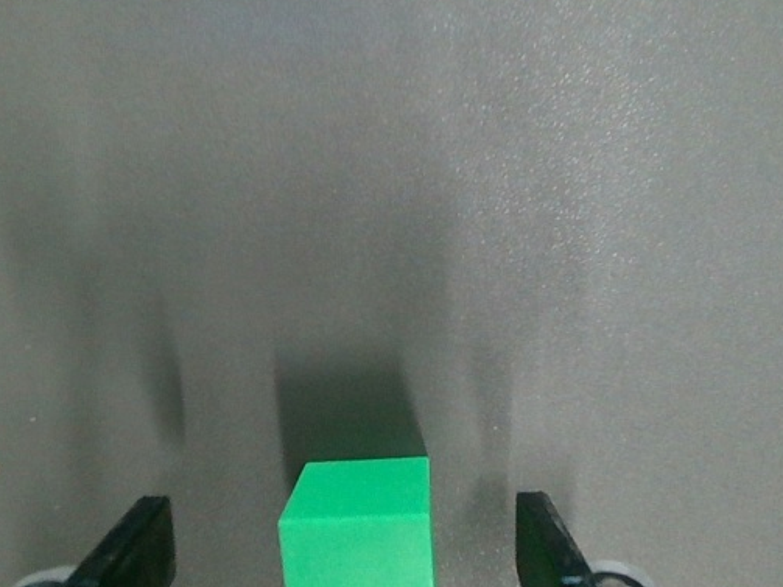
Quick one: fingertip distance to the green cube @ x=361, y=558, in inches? Something like 1.2 inches.
